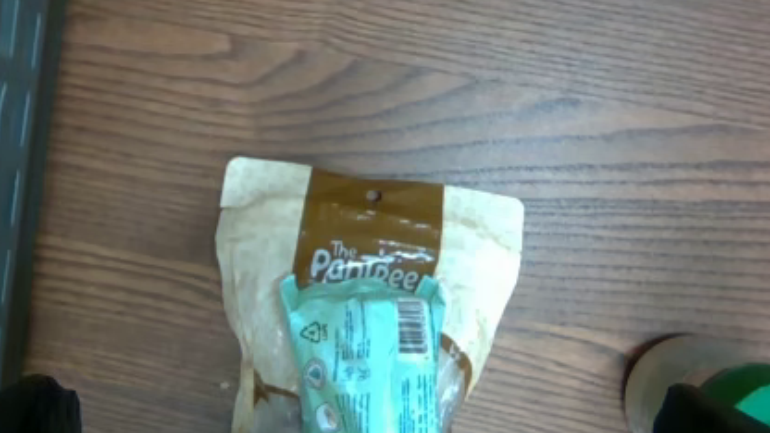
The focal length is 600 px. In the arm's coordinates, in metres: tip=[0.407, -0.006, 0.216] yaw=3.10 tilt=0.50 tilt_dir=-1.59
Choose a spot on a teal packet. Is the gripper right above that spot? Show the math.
Teal packet: pixel (363, 324)
Spot straight below the gripper: (359, 289)
Gap right in the image ≈ 0.002 m
Gap up in the image ≈ -0.015 m
Image right, in the arm's axes = (cos(yaw), sin(yaw)) = (cos(3.10), sin(3.10)) = (-0.999, 0.042)
Image up, in the arm's axes = (-sin(yaw), cos(yaw)) = (-0.042, -0.999)
Move = gap right × image right + gap up × image up = 0.002 × (-0.999, 0.042) + (-0.015) × (-0.042, -0.999) = (-0.001, 0.015) m
Goal = tip + move = (0.407, -0.006) + (-0.001, 0.015) = (0.406, 0.009) m
Length of the move = √((-0.001)² + 0.015²) = 0.015 m
Lined up (within 0.02 m)? 0.015 < 0.02, so yes
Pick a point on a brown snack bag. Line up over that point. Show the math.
Brown snack bag: pixel (322, 226)
Spot straight below the gripper: (359, 289)
Gap right in the image ≈ -0.018 m
Gap up in the image ≈ 0.027 m
Image right, in the arm's axes = (cos(yaw), sin(yaw)) = (cos(3.10), sin(3.10)) = (-0.999, 0.042)
Image up, in the arm's axes = (-sin(yaw), cos(yaw)) = (-0.042, -0.999)
Move = gap right × image right + gap up × image up = -0.018 × (-0.999, 0.042) + 0.027 × (-0.042, -0.999) = (0.017, -0.028) m
Goal = tip + move = (0.407, -0.006) + (0.017, -0.028) = (0.424, -0.034) m
Length of the move = √(0.017² + (-0.028)²) = 0.033 m
Lined up already (within 0.02 m)? 0.033 ≥ 0.02, so no
